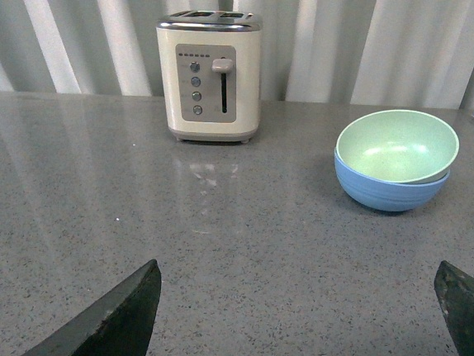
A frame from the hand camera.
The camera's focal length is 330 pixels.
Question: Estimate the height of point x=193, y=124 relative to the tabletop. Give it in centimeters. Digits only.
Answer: 4.0

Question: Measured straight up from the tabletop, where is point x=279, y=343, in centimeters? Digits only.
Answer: 0.0

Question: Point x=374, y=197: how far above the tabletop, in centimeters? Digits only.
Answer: 3.2

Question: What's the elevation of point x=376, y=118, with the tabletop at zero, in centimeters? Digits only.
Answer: 8.6

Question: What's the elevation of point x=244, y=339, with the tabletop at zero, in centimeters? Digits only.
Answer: 0.0

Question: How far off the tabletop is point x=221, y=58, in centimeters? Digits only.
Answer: 13.8

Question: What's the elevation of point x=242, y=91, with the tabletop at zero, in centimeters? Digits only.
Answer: 9.2

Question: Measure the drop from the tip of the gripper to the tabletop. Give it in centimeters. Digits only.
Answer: 14.5

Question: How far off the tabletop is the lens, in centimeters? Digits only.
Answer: 21.8

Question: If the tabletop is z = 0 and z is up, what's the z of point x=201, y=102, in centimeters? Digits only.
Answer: 7.6

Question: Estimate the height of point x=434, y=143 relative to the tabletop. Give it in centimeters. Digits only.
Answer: 7.1

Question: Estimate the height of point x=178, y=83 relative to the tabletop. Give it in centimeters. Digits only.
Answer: 10.2

